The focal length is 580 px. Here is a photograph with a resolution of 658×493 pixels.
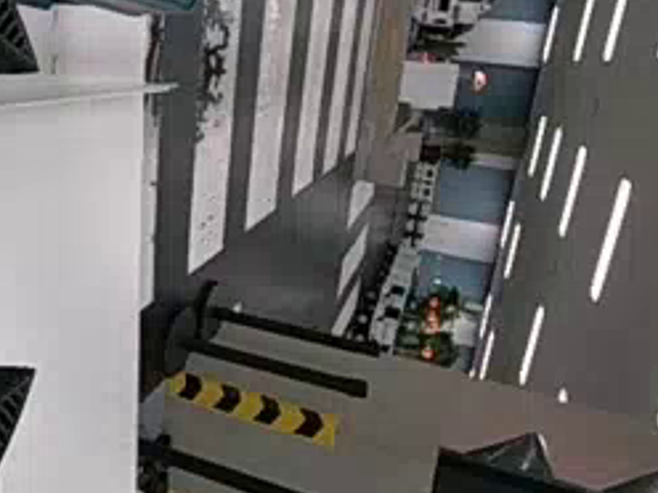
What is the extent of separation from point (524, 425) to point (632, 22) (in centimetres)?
597.3

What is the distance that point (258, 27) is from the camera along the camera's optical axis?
285.4cm

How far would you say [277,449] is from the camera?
2.568m

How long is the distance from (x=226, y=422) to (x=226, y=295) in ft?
2.562

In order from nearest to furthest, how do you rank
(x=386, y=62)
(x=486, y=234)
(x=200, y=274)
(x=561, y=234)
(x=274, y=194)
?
(x=200, y=274) → (x=274, y=194) → (x=386, y=62) → (x=561, y=234) → (x=486, y=234)

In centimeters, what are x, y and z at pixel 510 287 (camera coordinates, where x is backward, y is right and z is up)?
(-1186.5, 344.5, -78.1)

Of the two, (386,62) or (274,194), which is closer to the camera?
(274,194)

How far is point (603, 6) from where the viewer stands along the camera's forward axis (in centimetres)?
858.6

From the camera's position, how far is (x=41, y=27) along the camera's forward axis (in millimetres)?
394

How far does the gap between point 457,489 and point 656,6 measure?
622.5cm

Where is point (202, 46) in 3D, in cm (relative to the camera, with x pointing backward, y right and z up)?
(-229.6, -52.1, 83.1)

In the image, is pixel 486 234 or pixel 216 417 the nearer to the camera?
pixel 216 417

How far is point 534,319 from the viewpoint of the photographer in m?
9.092

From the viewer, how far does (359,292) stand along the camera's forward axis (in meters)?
9.927

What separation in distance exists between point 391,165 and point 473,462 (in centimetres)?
534.5

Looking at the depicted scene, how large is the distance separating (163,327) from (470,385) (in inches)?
61.37

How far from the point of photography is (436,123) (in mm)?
14218

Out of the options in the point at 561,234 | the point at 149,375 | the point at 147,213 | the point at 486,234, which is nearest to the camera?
the point at 147,213

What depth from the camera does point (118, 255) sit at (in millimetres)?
568

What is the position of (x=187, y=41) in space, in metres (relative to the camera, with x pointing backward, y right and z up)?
(-2.152, -0.552, 0.803)

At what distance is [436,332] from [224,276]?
27.204 ft

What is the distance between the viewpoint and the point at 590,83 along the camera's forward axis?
27.931 ft
